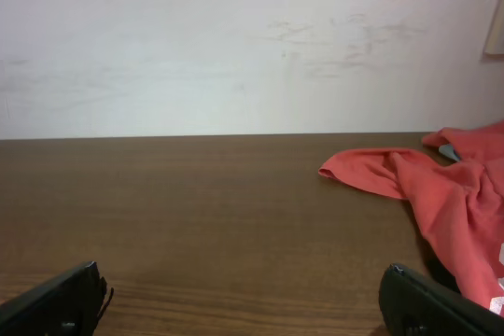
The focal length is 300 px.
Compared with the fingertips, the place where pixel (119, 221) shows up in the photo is higher.
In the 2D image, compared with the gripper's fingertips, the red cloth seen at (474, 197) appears higher.
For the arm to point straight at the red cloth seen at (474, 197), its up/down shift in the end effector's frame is 3.8 inches down.
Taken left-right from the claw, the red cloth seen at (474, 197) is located 10.1 inches to the right.
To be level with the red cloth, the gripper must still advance 8.6 inches.
